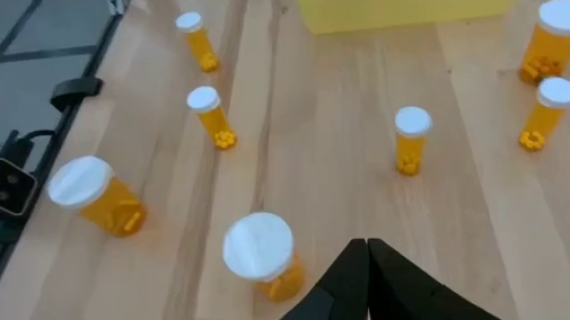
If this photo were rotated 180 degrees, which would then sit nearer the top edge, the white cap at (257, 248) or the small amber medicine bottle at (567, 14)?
the white cap
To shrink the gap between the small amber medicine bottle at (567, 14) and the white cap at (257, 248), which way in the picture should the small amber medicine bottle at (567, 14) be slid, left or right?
left
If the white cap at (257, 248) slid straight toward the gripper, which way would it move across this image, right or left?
right
